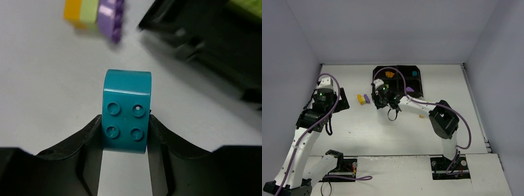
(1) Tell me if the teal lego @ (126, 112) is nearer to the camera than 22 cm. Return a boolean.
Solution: True
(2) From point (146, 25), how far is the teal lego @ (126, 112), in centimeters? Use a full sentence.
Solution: The real-world distance between point (146, 25) and the teal lego @ (126, 112) is approximately 10.4 cm.
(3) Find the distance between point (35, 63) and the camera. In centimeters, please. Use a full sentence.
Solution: From where the picture was taken, point (35, 63) is about 23.0 cm away.
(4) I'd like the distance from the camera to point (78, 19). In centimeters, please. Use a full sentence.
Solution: The camera is separated from point (78, 19) by 19.1 cm.
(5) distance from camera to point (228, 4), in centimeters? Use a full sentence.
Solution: From where the picture was taken, point (228, 4) is about 19.9 cm away.
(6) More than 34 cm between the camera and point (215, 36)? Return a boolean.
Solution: False
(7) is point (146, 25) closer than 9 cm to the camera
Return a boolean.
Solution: False
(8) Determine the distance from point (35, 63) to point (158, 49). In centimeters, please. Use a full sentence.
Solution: Going straight from point (35, 63) to point (158, 49) covers 15.8 cm.
